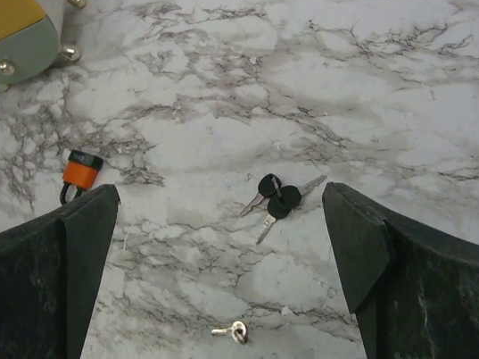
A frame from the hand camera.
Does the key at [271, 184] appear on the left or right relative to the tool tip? right
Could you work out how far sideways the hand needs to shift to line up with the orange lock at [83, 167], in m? left by 0.181 m
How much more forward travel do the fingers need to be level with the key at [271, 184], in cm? 11.3 cm
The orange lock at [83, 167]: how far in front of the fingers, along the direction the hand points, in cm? 17.9 cm
